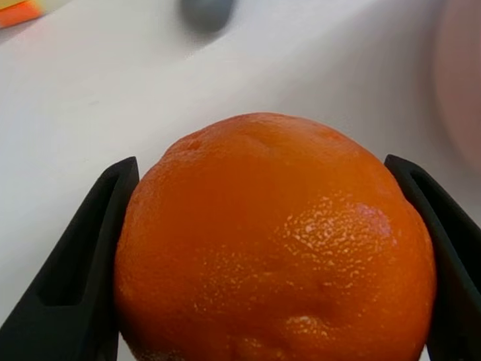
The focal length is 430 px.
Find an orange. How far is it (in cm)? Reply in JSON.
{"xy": [274, 260], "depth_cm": 6.9}
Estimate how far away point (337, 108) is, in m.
0.206
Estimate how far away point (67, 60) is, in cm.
18.9
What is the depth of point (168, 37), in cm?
19.3
